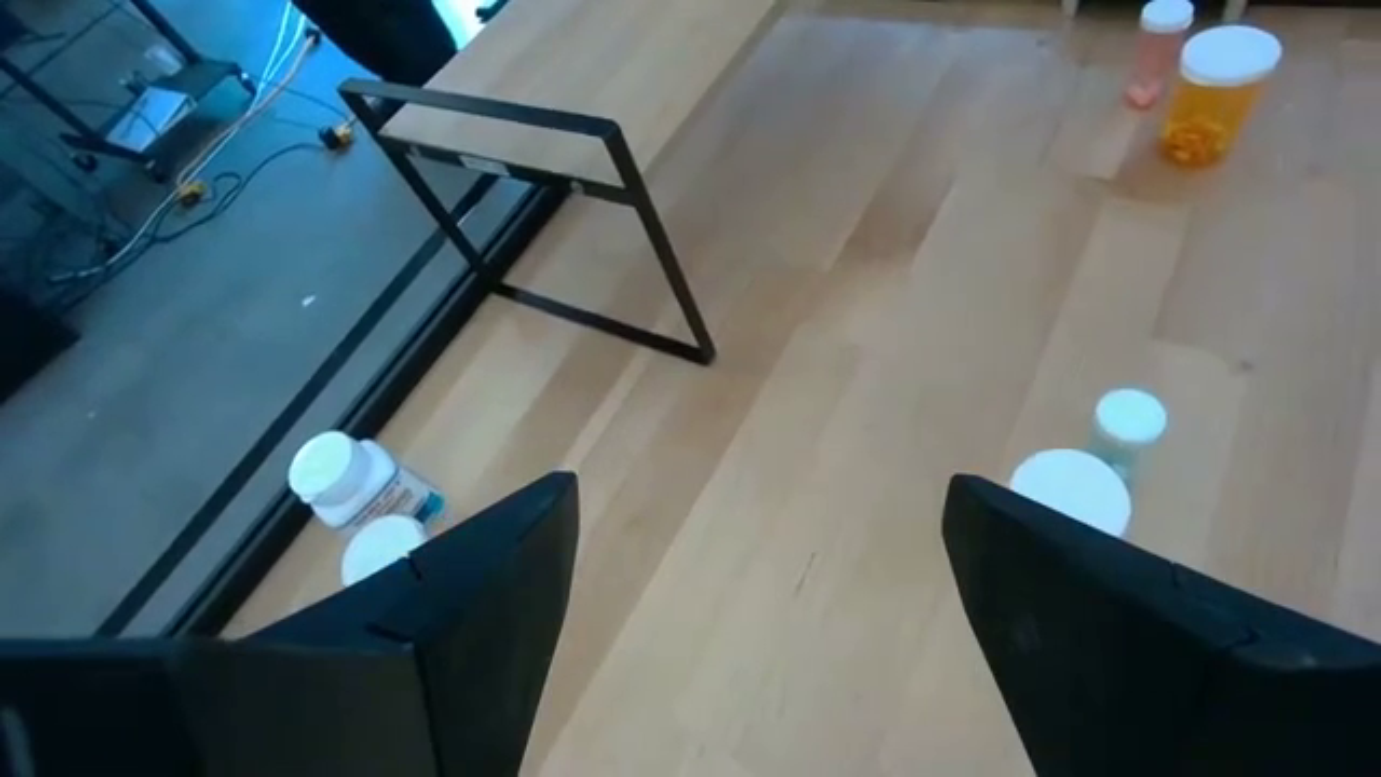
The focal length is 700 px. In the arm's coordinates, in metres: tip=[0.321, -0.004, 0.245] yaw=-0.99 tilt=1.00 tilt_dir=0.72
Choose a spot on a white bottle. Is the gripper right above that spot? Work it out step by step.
White bottle: pixel (348, 478)
Where the gripper would land: (842, 770)
Offset right in the picture ≈ -0.246 m
Offset up in the picture ≈ 0.140 m
Picture right, in the arm's axes = (cos(yaw), sin(yaw)) = (cos(-0.99), sin(-0.99)) = (0.549, -0.836)
Picture up, in the arm's axes = (-sin(yaw), cos(yaw)) = (0.836, 0.549)
Move = offset right · picture right + offset up · picture up = -0.246 · (0.549, -0.836) + 0.140 · (0.836, 0.549) = (-0.018, 0.283) m
New position = tip + move = (0.321, -0.004) + (-0.018, 0.283) = (0.303, 0.279) m
Length of the move = √((-0.018)² + 0.283²) = 0.284 m
Lined up (within 0.02 m)? 0.284 ≥ 0.02, so no
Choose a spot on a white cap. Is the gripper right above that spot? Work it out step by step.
White cap: pixel (1231, 57)
Where the gripper would land: (842, 770)
Offset right in the picture ≈ 0.259 m
Offset up in the picture ≈ 0.330 m
Picture right, in the arm's axes = (cos(yaw), sin(yaw)) = (cos(-0.99), sin(-0.99)) = (0.549, -0.836)
Picture up, in the arm's axes = (-sin(yaw), cos(yaw)) = (0.836, 0.549)
Move = offset right · picture right + offset up · picture up = 0.259 · (0.549, -0.836) + 0.330 · (0.836, 0.549) = (0.418, -0.035) m
New position = tip + move = (0.321, -0.004) + (0.418, -0.035) = (0.739, -0.039) m
Length of the move = √(0.418² + (-0.035)²) = 0.419 m
Lined up (within 0.02 m)? 0.419 ≥ 0.02, so no
